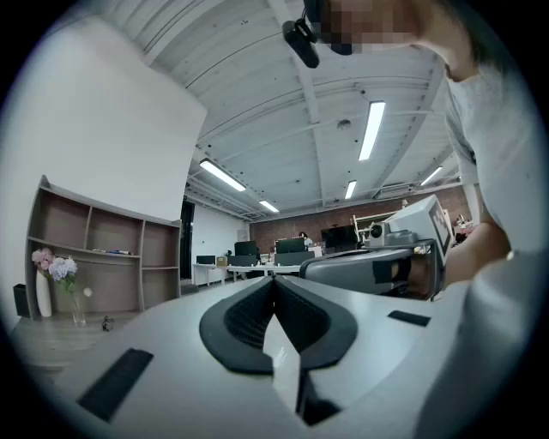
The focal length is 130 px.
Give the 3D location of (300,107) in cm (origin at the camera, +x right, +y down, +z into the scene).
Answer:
(38.0, -157.9, 148.8)

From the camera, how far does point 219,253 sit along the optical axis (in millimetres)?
4355

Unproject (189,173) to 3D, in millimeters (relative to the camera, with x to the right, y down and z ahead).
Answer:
(-1920, -1015, 2540)

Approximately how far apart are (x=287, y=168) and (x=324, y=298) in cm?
314.1

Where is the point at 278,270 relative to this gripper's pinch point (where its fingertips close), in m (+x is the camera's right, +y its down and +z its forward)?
(0.082, 1.016, 2.417)

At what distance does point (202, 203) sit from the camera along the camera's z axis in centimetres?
408.4

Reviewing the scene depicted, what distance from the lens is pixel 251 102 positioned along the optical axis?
137.0 centimetres

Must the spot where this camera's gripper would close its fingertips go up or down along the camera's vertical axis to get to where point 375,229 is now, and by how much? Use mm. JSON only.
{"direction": "up", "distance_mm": 39}

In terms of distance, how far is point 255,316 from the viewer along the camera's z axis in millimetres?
81

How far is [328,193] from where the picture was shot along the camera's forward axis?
4367 millimetres

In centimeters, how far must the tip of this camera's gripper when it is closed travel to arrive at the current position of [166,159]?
129.2

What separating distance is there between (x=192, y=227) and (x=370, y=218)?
6275mm

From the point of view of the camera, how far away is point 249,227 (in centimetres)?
541.5

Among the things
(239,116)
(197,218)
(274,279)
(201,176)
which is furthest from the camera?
(197,218)

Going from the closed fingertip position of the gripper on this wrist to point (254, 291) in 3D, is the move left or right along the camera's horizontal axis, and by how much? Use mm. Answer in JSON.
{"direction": "left", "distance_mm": 22}

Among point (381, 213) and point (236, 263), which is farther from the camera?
point (381, 213)

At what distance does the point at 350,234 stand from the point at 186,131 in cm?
530.4

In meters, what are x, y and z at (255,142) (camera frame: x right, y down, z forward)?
(-0.334, -1.353, 2.106)

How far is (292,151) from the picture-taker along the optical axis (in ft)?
7.867

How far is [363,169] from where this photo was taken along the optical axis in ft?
9.753

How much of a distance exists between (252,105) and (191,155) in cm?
109.6

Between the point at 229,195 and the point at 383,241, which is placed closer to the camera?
the point at 383,241

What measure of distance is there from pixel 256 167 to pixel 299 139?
3.763 feet

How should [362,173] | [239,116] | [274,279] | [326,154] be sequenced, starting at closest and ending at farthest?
[274,279]
[239,116]
[326,154]
[362,173]

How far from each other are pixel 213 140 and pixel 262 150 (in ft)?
3.055

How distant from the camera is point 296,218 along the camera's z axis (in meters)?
5.229

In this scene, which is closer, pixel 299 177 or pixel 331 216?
pixel 299 177
